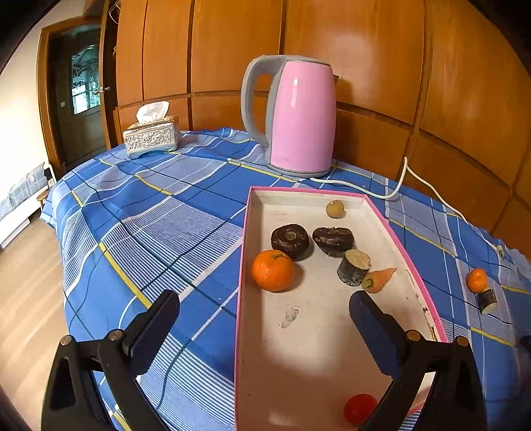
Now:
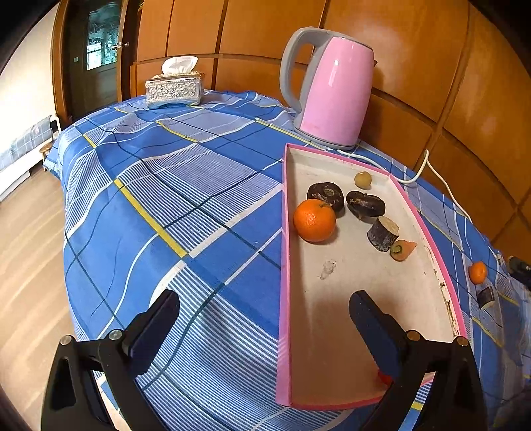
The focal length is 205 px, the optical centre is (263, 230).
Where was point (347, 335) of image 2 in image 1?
[309, 379]
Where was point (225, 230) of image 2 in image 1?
[191, 289]
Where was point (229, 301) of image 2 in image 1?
[195, 354]
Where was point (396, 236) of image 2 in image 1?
[365, 270]
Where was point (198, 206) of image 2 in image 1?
[169, 266]
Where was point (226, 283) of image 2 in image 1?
[192, 339]
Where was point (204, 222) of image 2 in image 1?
[174, 282]
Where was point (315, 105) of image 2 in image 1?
[281, 137]
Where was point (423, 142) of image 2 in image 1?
[403, 147]
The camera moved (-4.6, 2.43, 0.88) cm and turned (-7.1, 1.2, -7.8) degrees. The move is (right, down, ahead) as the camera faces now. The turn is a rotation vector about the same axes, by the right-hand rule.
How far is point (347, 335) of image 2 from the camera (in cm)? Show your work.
Same point in image 1: (309, 379)
Lens distortion: too large to triangulate
Depth by eye ≈ 13.3 cm
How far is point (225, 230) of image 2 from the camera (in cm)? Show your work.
Same point in image 1: (191, 289)
Lens distortion: too large to triangulate
Depth by eye ≈ 18.4 cm
